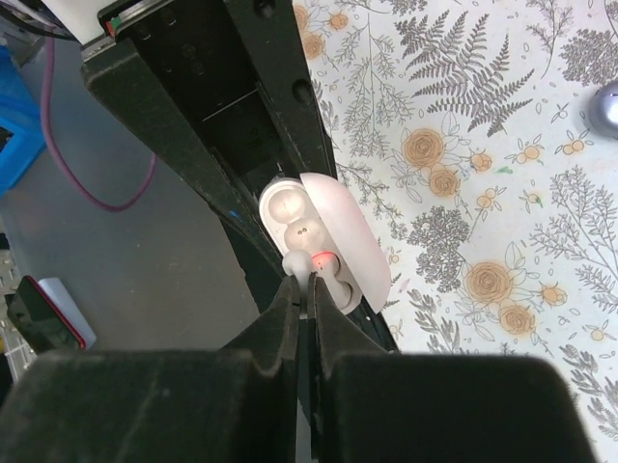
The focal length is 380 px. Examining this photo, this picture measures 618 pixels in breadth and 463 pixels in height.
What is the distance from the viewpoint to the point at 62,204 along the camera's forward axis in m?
0.570

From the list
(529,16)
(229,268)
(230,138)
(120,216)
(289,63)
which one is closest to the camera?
(289,63)

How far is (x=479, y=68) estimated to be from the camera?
36.8 centimetres

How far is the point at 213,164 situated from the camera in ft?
0.495

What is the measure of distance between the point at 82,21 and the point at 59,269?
0.549m

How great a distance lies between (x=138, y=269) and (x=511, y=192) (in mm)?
461

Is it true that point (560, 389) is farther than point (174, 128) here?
No

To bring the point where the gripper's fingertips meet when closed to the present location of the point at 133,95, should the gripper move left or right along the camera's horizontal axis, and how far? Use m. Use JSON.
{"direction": "left", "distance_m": 0.059}

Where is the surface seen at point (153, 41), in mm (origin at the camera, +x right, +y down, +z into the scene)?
(-55, -69, 133)

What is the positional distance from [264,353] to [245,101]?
0.128m

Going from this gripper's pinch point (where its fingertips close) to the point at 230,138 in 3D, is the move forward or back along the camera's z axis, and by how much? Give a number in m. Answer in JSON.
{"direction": "forward", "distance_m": 0.033}

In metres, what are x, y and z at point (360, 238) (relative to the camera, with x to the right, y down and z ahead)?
(0.020, 0.001, 0.145)

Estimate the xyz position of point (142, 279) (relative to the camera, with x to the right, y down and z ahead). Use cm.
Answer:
(-22.7, 5.9, 51.4)

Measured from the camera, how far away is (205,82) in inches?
6.06

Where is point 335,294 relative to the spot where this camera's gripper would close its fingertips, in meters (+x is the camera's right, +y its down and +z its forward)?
(0.013, 0.006, 0.012)

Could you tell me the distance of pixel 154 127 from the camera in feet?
0.453

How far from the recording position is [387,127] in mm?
398

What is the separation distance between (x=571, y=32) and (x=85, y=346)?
0.653 m

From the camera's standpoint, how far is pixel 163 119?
138 mm

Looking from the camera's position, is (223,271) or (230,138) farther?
(223,271)

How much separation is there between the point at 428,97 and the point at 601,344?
278 millimetres

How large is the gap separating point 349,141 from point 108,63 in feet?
1.029

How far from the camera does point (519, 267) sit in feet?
1.158

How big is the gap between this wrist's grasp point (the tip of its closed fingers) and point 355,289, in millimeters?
28

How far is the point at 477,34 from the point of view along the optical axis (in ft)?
1.209

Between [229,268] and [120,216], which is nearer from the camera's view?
[229,268]

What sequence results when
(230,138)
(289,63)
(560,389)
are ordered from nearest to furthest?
(560,389), (289,63), (230,138)
